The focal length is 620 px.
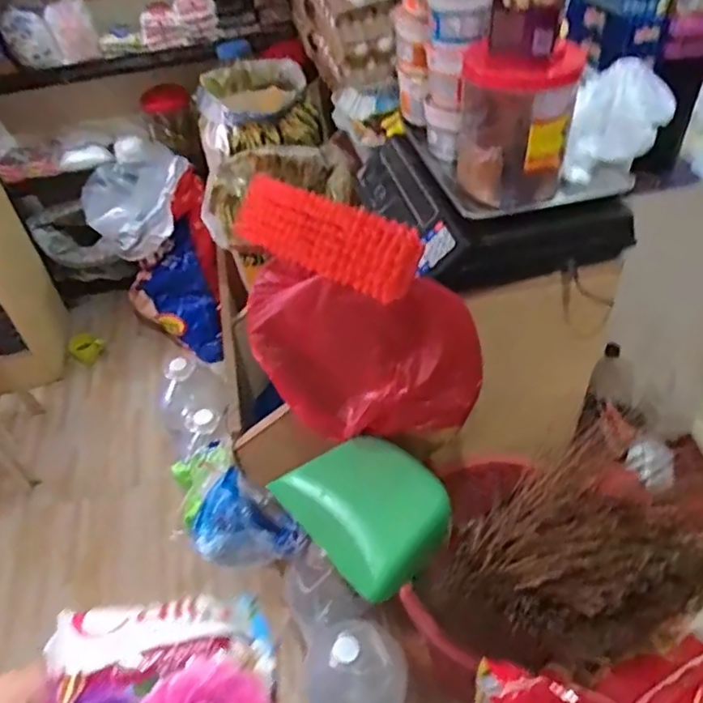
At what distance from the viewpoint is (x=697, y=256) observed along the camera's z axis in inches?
48.10

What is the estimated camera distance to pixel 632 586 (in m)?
0.57

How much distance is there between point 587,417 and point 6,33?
1.56 metres

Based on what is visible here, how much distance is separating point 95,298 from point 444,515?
5.586 ft

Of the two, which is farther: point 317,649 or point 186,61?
point 186,61

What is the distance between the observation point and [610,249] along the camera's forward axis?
2.755ft

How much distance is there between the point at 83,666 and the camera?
0.29 m

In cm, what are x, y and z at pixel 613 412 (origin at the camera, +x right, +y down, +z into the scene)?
(51.8, 12.1, 122.3)

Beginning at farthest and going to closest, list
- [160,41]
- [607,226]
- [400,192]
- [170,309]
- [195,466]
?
[170,309] > [160,41] > [195,466] > [400,192] > [607,226]

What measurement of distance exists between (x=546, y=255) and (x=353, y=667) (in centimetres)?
67.0

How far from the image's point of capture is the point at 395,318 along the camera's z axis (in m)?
0.73

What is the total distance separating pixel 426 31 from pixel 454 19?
6.0 cm

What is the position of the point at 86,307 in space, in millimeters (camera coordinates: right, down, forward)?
(-907, -151, 2114)

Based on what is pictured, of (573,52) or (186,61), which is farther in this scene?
(186,61)

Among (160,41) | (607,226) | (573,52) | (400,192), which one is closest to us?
(573,52)

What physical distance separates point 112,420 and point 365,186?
118.8 cm

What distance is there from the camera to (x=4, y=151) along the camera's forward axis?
1837 millimetres

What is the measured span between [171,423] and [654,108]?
3.700 ft

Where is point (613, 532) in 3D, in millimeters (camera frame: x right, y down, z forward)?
(247, 171, 583)

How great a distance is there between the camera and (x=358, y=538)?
2.538ft

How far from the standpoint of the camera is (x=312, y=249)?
2.126 feet

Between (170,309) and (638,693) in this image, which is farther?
(170,309)

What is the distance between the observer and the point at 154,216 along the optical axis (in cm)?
168.3
